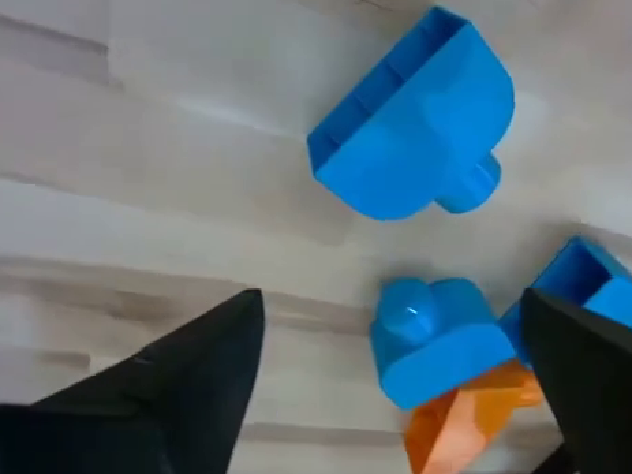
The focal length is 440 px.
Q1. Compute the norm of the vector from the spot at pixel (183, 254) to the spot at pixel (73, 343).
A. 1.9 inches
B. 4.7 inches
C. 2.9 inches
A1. C

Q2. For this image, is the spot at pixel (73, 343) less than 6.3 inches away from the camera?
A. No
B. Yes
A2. A

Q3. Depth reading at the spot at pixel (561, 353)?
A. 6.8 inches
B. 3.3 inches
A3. B

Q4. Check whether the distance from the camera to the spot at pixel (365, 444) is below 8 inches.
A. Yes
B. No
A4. B

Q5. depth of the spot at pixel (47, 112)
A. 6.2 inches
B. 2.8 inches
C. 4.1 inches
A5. A

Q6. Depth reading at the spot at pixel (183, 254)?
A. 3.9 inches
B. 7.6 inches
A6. B

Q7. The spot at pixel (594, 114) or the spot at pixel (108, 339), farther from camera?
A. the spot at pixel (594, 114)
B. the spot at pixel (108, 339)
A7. B

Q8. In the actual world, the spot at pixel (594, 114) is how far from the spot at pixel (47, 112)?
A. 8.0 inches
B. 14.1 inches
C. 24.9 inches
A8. A

